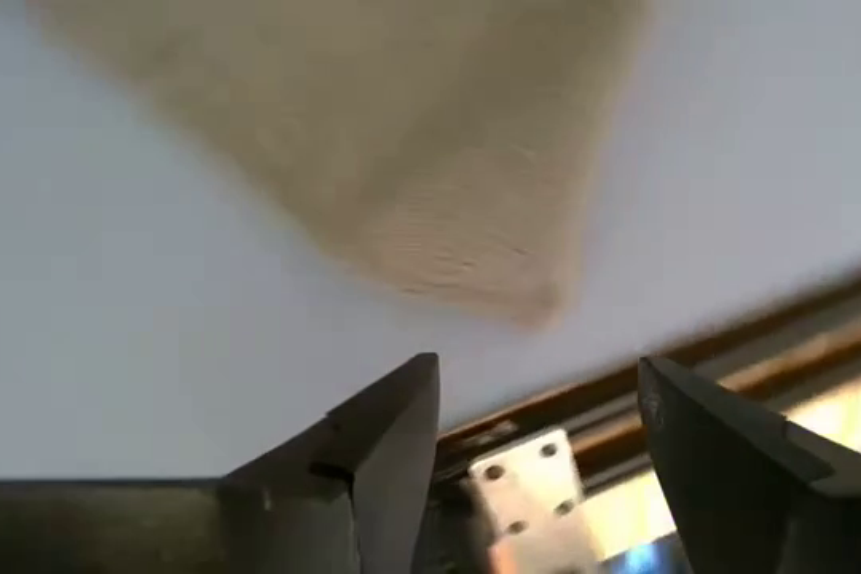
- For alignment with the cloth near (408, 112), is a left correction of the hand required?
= Yes.
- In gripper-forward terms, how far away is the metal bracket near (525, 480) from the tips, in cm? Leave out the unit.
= 15.8
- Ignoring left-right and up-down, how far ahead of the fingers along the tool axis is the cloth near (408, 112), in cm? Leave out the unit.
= 12.8
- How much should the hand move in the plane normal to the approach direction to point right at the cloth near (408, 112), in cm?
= left: 4.2 and up: 4.9
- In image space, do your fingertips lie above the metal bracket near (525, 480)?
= Yes.
